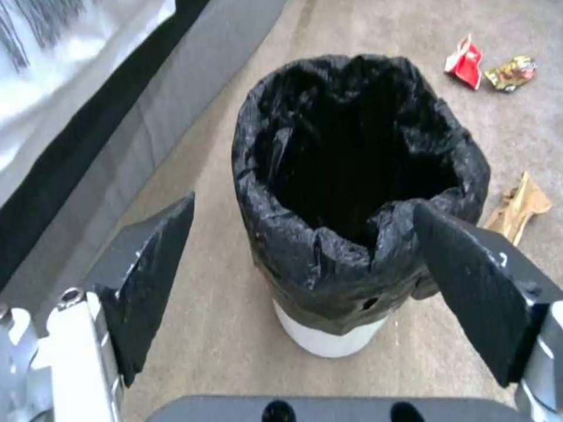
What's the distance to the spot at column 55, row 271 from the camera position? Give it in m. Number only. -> 0.49
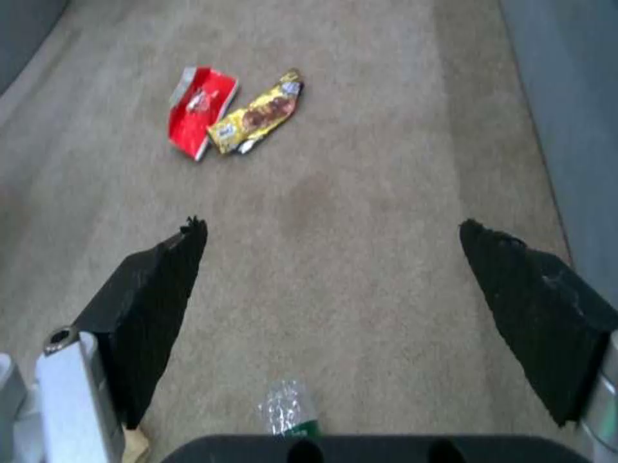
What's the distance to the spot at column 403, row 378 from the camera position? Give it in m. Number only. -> 0.34
